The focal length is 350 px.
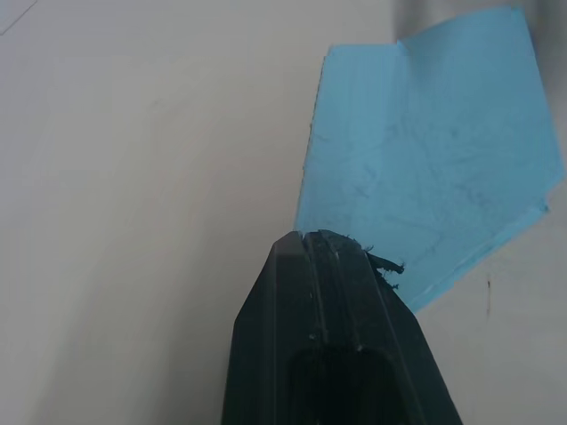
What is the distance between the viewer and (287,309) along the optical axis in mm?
60

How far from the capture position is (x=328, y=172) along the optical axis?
108 millimetres

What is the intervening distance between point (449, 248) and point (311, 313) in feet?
0.163

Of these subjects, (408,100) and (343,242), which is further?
(408,100)

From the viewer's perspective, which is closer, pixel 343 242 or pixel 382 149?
pixel 343 242

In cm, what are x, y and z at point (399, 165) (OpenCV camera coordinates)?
(3.5, -1.4, 10.5)

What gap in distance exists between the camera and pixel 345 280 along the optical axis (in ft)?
0.214

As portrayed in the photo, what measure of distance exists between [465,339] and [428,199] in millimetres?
38

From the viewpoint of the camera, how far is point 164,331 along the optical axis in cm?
9.4

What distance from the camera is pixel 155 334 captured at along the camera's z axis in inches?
3.69

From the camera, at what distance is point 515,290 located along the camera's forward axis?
0.085 metres

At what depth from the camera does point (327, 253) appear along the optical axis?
7.1 cm

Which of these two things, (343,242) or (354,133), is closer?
(343,242)

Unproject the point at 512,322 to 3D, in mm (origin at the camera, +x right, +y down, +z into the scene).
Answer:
(55, 27, 84)

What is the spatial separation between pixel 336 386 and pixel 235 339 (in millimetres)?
19

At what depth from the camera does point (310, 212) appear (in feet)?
0.335

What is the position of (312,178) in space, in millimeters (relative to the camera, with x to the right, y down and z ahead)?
(9, -11, 108)

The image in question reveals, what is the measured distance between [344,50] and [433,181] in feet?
0.214

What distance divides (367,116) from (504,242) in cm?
5.5

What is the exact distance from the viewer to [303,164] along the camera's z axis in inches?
4.41
